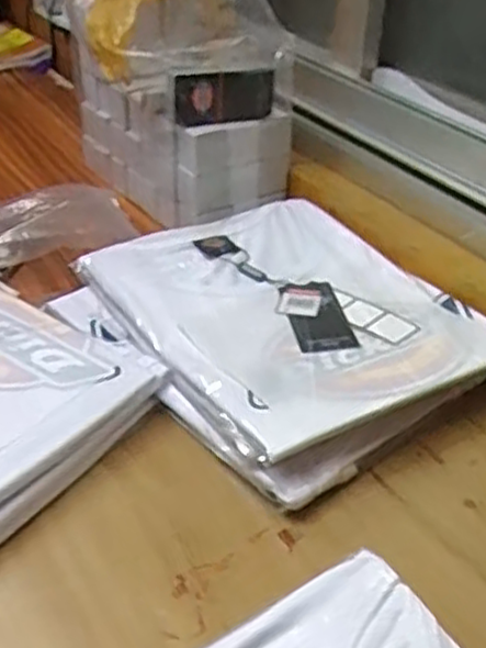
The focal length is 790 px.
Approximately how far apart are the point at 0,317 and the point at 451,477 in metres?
0.387

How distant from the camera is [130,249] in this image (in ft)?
2.526

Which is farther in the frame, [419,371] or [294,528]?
[419,371]

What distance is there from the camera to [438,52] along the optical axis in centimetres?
84.6

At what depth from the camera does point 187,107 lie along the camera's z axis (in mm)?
780

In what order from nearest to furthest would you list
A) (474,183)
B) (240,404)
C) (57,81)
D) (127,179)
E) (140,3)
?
(240,404) → (474,183) → (140,3) → (127,179) → (57,81)

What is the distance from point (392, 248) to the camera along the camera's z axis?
802 mm

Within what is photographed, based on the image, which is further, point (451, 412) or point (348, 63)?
point (348, 63)

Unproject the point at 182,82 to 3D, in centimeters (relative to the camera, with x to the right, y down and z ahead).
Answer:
(-6.0, -23.8, 77.2)

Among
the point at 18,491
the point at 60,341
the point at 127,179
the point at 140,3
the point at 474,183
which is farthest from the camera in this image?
the point at 127,179

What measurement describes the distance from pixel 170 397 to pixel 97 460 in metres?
0.084

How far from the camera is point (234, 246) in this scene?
0.783 m

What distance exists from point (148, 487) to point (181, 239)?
0.995 ft

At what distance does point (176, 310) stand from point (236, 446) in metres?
0.180

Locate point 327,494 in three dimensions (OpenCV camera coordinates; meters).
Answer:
(0.061, 0.123, 0.573)

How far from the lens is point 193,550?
52.4 centimetres

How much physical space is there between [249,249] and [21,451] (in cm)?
33.6

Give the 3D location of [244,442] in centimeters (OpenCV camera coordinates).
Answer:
(0.1, 8.4, 56.2)

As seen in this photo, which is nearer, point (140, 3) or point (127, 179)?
point (140, 3)

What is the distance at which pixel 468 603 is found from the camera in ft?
1.662

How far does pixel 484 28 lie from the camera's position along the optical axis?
2.713 ft

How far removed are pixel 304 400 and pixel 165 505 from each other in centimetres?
13.0

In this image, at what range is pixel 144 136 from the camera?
897 mm
